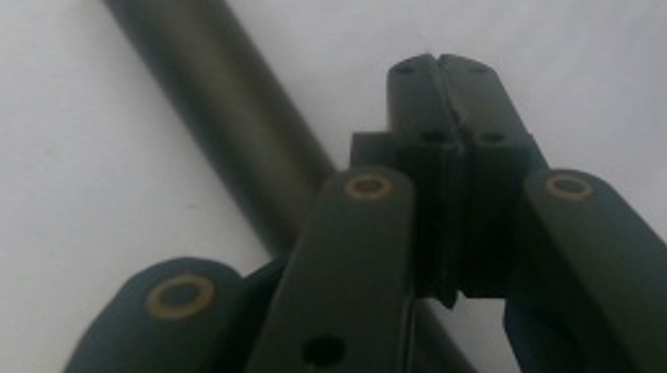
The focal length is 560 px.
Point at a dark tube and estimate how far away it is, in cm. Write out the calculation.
Location: (202, 63)
Opposite edges: (162, 86), (243, 32)
Apparent size = sqrt((243 - 162)**2 + (86 - 32)**2) = 97 px
Actual size ~ 1.7 cm
Depth = focal length * actual size / apparent size = 560 * 1.7 / 97 = 9.8 cm
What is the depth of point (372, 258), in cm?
6.6
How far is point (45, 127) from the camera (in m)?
0.110
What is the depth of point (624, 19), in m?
0.121
